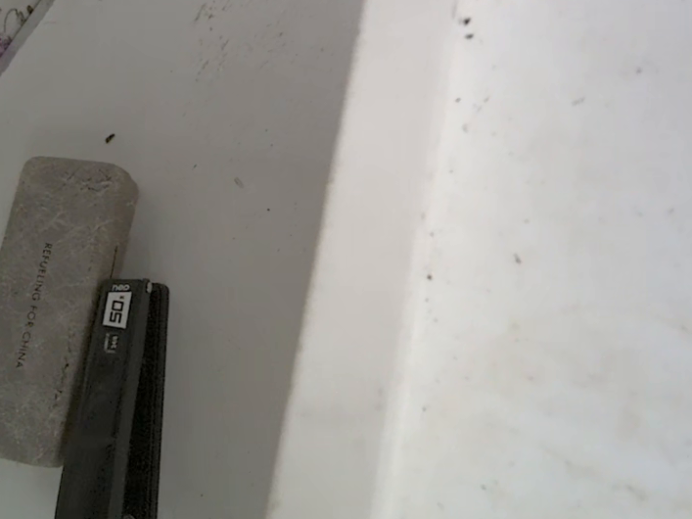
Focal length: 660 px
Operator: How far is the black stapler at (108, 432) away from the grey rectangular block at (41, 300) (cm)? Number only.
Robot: 8.6
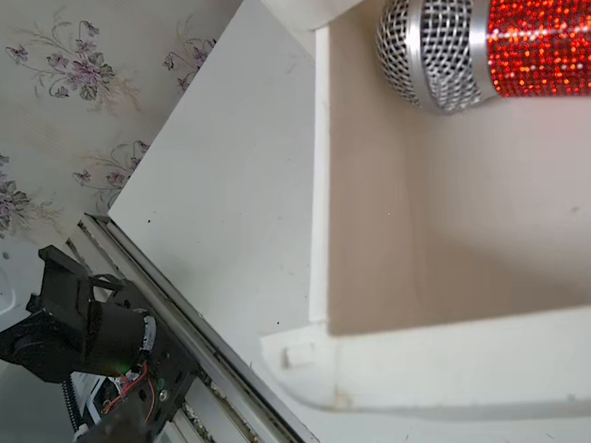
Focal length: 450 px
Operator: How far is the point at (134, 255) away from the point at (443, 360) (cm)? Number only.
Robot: 59.0
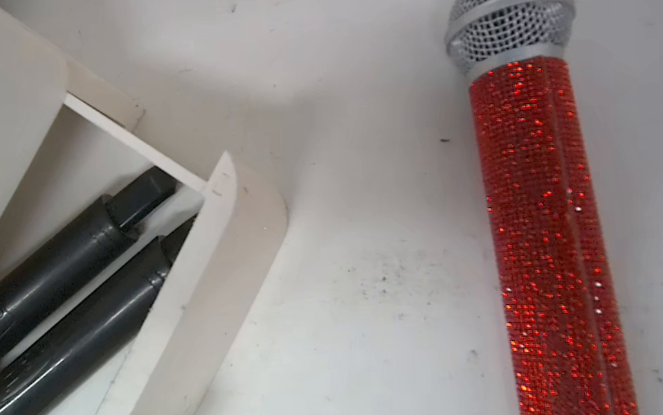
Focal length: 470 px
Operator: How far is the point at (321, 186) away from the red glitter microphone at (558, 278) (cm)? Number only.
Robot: 11.5
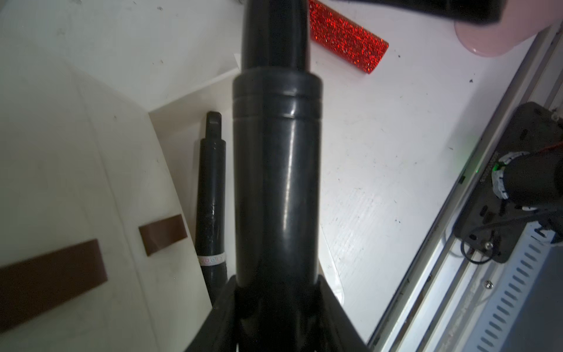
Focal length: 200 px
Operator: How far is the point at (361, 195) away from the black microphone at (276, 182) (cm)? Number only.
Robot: 24.5
